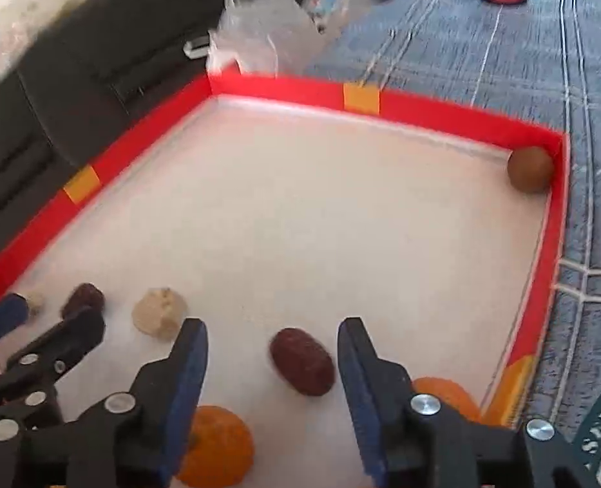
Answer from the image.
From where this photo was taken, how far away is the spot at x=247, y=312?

approximately 17.1 centimeters

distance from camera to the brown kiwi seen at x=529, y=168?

approximately 17.0 centimeters

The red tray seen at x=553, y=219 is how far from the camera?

approximately 14.9 centimeters

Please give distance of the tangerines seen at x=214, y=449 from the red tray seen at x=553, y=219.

approximately 16.2 centimeters

